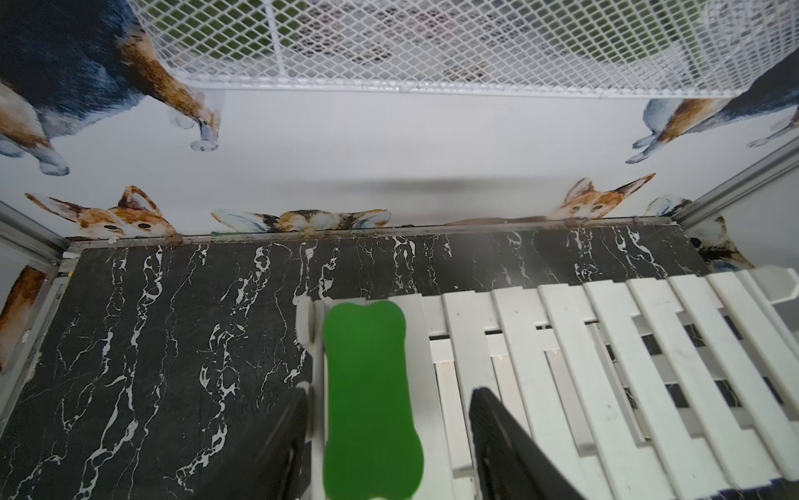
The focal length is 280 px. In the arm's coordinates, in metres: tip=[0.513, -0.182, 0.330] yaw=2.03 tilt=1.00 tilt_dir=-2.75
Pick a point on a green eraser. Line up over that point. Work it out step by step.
Green eraser: at (373, 453)
Spot straight below the gripper: (385, 405)
Error right in the image: about -0.004 m
Error up in the image: about -0.015 m
Image right, in the arm's axes = (cos(yaw), sin(yaw)) = (cos(2.03), sin(2.03)) = (-0.443, 0.896)
Image up, in the arm's axes = (-sin(yaw), cos(yaw)) = (-0.896, -0.443)
Move = error right * image right + error up * image up = -0.004 * (-0.443, 0.896) + (-0.015) * (-0.896, -0.443) = (0.015, 0.003) m
Goal = tip + move = (0.513, -0.182) + (0.015, 0.003) = (0.528, -0.179) m
Distance to move = sqrt(0.015^2 + 0.003^2) = 0.015 m
Lined up to begin with (within 0.02 m)? 0.015 < 0.02, so yes
